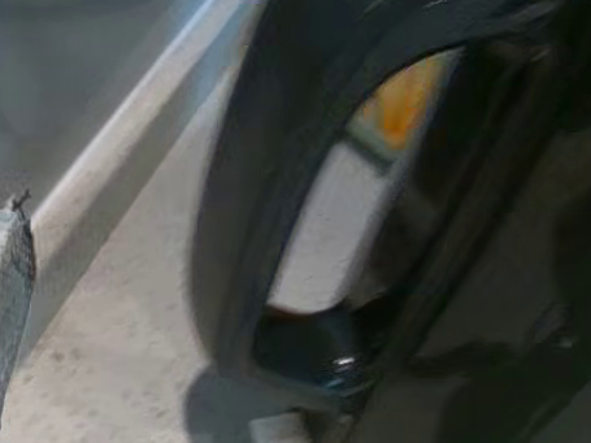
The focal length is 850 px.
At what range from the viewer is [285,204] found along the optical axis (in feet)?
0.576

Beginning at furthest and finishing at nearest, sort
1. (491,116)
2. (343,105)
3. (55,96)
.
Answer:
1. (55,96)
2. (491,116)
3. (343,105)

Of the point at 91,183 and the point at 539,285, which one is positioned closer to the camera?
the point at 539,285

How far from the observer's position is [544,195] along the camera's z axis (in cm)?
18.2

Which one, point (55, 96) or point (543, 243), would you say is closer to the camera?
point (543, 243)

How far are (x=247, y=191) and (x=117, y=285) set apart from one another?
19.5cm

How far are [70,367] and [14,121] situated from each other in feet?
0.335

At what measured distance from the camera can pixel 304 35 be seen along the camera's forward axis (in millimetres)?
157

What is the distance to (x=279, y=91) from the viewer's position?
163 mm

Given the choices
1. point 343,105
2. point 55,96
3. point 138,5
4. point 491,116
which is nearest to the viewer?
point 343,105

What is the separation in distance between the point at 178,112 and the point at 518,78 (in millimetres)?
265

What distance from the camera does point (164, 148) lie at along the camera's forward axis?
0.414 meters

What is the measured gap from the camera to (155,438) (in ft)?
1.026

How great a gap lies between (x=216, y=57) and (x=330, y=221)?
11.3 centimetres

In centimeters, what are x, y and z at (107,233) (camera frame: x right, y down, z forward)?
(-8.3, 0.5, 37.2)

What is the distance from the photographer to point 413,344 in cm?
22.9

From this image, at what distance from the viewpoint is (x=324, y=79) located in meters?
0.156

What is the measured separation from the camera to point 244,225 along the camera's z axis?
0.598ft

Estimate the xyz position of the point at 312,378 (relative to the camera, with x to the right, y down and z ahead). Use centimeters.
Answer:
(0.5, 4.3, 23.1)

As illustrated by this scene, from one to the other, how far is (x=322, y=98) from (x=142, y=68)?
24.5 cm

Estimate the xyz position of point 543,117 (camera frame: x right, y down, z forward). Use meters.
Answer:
(0.051, -0.021, 0.174)

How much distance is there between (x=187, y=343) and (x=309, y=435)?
7.7cm

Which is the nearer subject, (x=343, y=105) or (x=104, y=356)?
(x=343, y=105)
